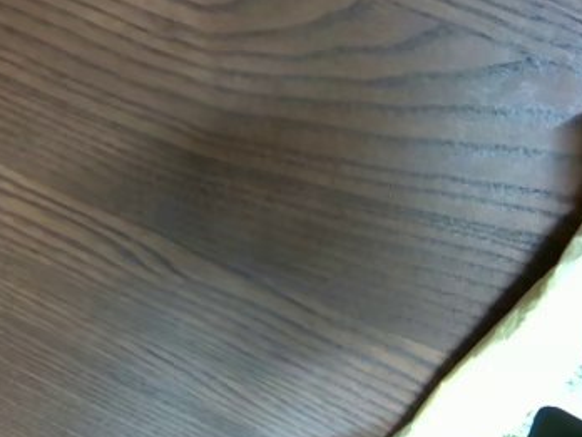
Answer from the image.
How far away does the point at (380, 359) sit from the point where this was shot?
A. 2 inches
B. 5 inches
C. 1 inch
D. 9 inches
D.
Say which is more distant from the camera: the point at (494, 37) or the point at (313, 429).
A. the point at (494, 37)
B. the point at (313, 429)
B.
What's the range from the camera to the point at (239, 15)?
A. 16 inches
B. 9 inches
C. 31 inches
B.
does the camera sit more than 10 inches from the point at (534, 344)
A. No
B. Yes
A.
Depth estimate for the point at (218, 52), please.
A. 6 inches
B. 9 inches
C. 14 inches
B.
Compute the depth of the point at (303, 181) in camera coordinates.
A. 30 inches
B. 9 inches
C. 5 inches
D. 17 inches
B.
